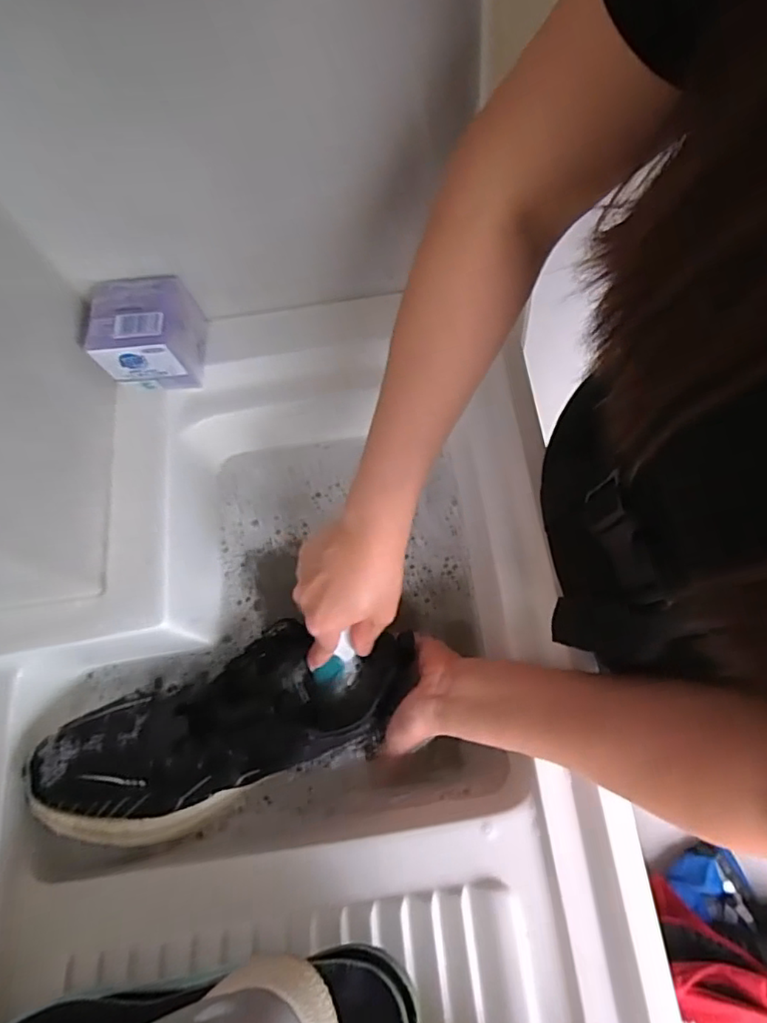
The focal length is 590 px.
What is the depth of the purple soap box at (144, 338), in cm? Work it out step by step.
Edge pixels: (83, 331), (207, 331)
Actual size ~ 10.8 cm
Apparent size = 207 - 83 = 124 px
Distance = focal length * actual size / apparent size = 590 * 10.8 / 124 = 51.4 cm
